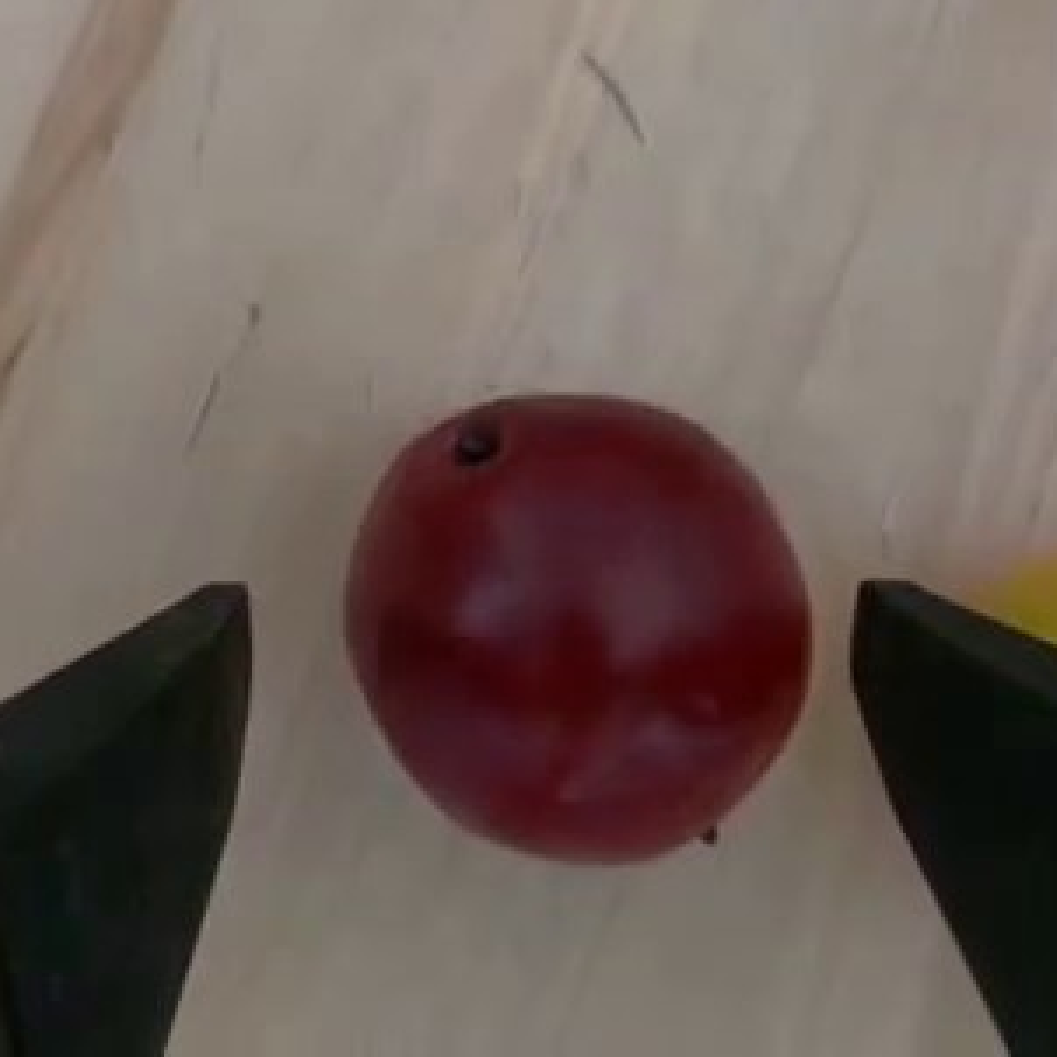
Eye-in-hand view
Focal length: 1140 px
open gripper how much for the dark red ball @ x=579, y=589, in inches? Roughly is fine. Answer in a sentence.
The real width of the dark red ball @ x=579, y=589 is roughly 2 inches.

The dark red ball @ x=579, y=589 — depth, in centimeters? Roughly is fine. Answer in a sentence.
From where the picture was taken, the dark red ball @ x=579, y=589 is about 10 centimeters away.

